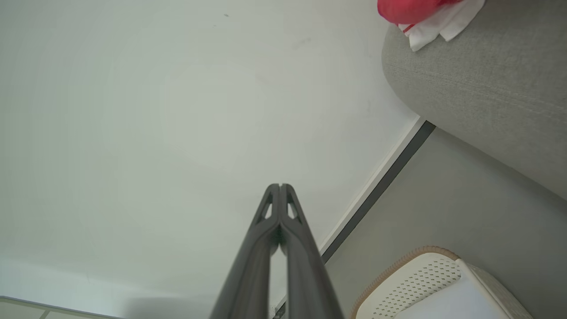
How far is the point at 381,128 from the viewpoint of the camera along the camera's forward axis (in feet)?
1.914

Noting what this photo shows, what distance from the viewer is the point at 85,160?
22.03 inches

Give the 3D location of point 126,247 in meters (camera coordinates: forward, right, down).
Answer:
(0.752, -0.550, 0.250)

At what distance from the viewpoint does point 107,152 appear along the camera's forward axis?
555 millimetres

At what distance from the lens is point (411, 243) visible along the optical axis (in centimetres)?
55.9

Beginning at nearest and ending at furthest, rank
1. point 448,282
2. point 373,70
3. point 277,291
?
point 448,282 → point 373,70 → point 277,291

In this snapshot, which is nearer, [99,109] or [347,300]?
[99,109]

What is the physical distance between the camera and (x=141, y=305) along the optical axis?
0.958 metres

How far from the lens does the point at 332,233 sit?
0.782 metres

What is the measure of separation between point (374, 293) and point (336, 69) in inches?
19.99

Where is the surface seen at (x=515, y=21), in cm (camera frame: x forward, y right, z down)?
(15.6, 18.4, -12.3)

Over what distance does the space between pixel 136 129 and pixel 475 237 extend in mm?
799

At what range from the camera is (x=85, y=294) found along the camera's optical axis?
0.881 meters

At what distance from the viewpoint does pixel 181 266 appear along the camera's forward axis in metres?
0.826

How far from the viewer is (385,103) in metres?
0.546

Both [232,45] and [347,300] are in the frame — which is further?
[347,300]

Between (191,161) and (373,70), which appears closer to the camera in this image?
(373,70)

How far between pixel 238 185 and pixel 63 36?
500 mm

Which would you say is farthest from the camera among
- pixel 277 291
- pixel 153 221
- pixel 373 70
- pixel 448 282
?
pixel 277 291

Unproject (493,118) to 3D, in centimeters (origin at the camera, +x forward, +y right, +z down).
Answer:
(19.4, 19.7, -5.5)

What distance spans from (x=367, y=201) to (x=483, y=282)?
1.394 feet

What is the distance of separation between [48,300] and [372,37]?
1.511 m

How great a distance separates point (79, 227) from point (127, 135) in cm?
40.7
